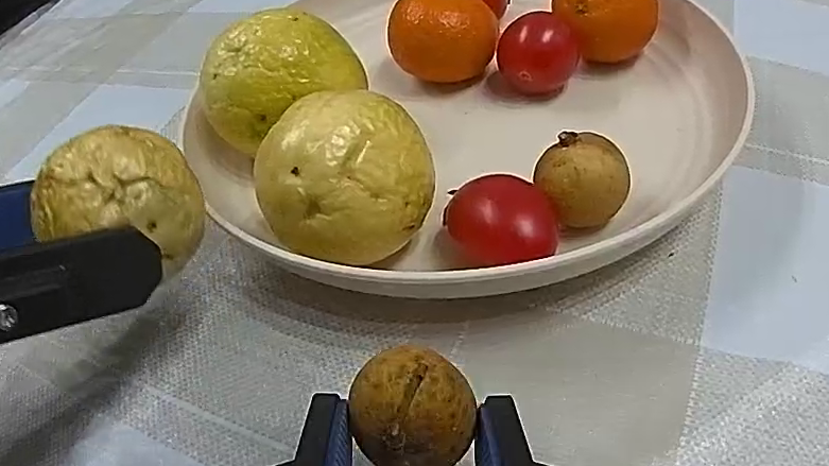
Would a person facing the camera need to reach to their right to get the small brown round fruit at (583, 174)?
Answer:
no
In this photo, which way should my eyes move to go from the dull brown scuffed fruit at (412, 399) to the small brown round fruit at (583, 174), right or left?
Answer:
right
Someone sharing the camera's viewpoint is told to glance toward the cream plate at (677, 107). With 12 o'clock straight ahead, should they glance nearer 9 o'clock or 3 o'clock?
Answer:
3 o'clock
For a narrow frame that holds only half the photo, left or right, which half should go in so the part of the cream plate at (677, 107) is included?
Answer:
right
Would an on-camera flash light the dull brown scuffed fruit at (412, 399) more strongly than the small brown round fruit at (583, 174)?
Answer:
yes
